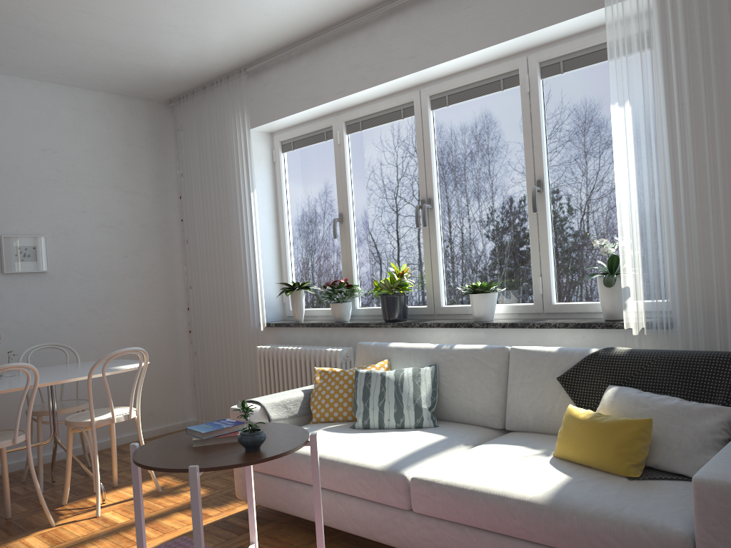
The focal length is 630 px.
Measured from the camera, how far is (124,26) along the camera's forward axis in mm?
3965

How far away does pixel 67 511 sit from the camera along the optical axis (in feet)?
12.0

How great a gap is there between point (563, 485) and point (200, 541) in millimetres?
1238

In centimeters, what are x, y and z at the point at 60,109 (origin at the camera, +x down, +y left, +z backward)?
(-138, 239, -496)

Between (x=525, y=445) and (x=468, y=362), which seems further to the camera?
(x=468, y=362)

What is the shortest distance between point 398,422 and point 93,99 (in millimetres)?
3813

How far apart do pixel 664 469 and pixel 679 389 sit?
1.35 ft

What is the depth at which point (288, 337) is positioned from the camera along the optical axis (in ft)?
15.6

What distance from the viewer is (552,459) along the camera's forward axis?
2483 millimetres

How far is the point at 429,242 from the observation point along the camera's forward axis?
4083 mm

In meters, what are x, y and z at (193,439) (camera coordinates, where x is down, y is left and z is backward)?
(0.55, 0.61, -2.25)

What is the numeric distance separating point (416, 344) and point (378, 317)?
0.92 m

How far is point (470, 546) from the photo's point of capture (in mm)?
2334

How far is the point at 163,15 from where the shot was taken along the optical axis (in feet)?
12.6

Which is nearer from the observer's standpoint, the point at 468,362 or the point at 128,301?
the point at 468,362

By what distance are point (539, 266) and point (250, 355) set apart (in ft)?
7.93

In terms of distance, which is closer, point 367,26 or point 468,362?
point 468,362

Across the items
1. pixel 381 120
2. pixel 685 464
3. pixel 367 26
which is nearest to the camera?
pixel 685 464

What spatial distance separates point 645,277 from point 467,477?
1.27 meters

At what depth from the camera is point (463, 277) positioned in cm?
396

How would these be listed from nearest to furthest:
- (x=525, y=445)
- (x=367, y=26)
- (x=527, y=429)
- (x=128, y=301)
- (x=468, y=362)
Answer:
1. (x=525, y=445)
2. (x=527, y=429)
3. (x=468, y=362)
4. (x=367, y=26)
5. (x=128, y=301)

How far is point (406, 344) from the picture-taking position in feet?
11.8

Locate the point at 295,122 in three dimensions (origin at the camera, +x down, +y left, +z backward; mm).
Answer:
(-1235, 528, -4804)
